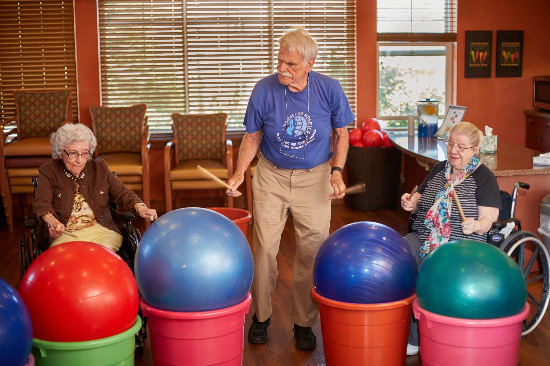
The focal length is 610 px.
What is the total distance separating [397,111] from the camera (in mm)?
6887

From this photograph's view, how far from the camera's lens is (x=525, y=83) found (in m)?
6.80

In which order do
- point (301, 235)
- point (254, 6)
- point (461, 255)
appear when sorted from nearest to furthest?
point (461, 255), point (301, 235), point (254, 6)

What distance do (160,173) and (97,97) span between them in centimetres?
103

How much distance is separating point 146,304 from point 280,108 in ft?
3.58

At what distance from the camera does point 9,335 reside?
75.9 inches

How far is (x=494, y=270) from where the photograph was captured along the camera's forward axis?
2.25 meters

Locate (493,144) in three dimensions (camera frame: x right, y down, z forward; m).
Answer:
(1.60, -0.28, 4.49)

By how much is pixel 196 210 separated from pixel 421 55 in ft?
16.5

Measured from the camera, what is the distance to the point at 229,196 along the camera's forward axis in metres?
6.01

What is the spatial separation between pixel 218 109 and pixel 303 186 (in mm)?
3850

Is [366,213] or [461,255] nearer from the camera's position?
[461,255]

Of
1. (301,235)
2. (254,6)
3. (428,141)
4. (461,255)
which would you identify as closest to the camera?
(461,255)

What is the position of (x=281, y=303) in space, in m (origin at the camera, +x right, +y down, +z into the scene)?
(0.04, 0.74, 3.74)

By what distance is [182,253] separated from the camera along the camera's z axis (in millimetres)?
2281

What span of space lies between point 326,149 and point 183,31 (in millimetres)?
3945

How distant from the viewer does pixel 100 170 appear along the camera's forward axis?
10.7 feet

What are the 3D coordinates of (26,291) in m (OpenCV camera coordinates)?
(-0.89, 0.39, 2.21)

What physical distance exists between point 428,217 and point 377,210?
3312mm

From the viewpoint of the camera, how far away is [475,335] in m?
2.25

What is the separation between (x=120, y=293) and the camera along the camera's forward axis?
224 cm

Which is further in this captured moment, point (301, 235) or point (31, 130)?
point (31, 130)

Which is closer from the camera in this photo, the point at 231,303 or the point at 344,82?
the point at 231,303
